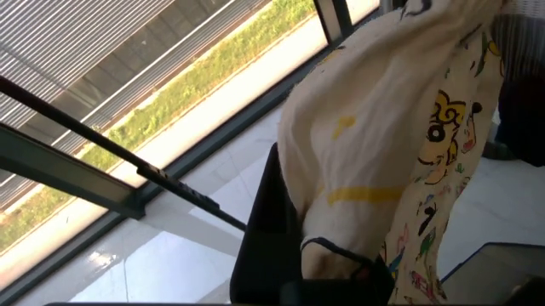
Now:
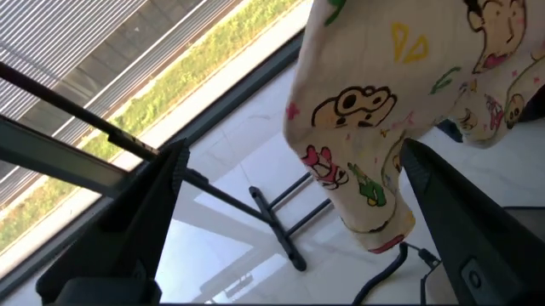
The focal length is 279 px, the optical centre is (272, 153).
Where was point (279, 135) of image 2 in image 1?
hidden
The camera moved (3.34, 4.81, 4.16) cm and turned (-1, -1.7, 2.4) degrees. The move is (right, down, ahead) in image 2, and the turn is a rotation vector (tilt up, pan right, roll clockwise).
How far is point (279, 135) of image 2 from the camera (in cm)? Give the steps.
In image 1: hidden, so can't triangulate
Depth by eye ≈ 100.5 cm
